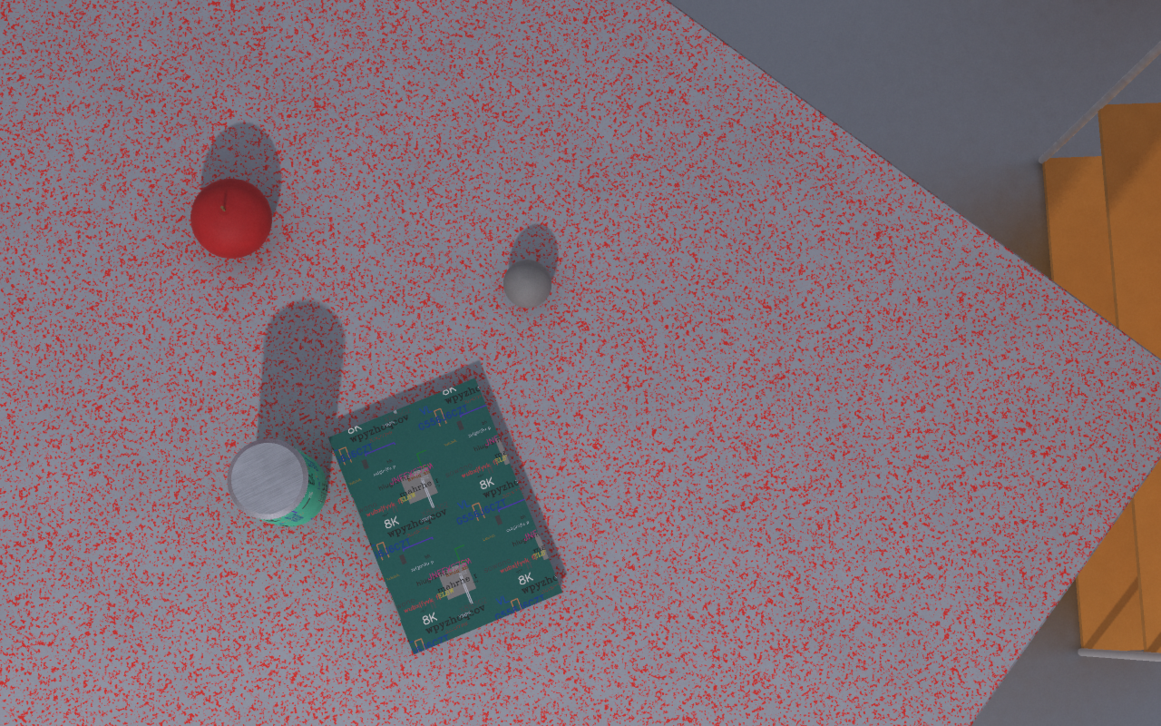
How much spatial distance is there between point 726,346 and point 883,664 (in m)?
0.310

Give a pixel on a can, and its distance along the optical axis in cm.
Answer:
(277, 483), 139.4 cm

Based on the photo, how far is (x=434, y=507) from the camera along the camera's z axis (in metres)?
1.498

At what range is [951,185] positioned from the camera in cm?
252.8

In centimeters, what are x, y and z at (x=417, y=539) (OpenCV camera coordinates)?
(-14.1, 15.3, 149.4)

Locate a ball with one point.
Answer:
(527, 283)

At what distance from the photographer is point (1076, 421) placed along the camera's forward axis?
1.532 meters

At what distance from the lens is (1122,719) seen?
2.418 meters

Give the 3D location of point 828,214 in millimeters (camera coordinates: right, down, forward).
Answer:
(224, -134, 1557)

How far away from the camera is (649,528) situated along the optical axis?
1514mm

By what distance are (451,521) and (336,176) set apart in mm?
330

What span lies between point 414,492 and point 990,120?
1367 mm

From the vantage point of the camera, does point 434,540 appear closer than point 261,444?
No

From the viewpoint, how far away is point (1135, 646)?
7.942 feet

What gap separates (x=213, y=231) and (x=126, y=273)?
0.110m

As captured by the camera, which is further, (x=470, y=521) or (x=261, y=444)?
(x=470, y=521)

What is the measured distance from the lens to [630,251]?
1.550 meters

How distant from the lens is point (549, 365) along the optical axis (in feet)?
5.033

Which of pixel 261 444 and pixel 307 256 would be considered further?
pixel 307 256
